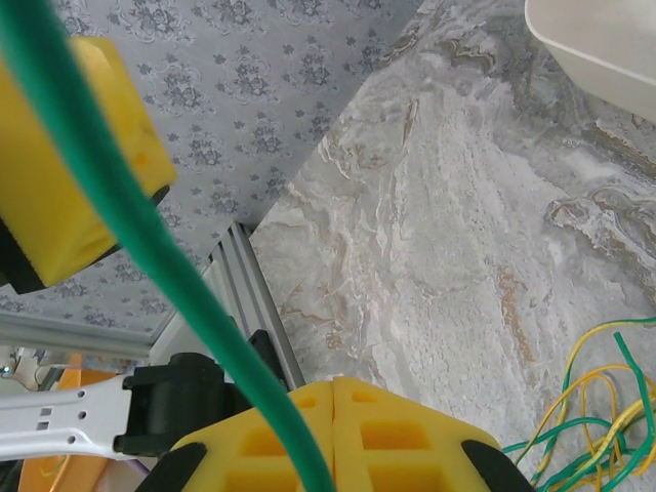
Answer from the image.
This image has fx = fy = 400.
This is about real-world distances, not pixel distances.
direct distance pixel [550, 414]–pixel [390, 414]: 228 millimeters
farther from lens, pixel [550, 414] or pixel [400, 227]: pixel [400, 227]
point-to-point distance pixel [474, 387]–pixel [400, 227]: 158 millimeters
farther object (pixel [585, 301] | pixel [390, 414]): pixel [585, 301]
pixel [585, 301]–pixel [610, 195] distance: 73 millimeters
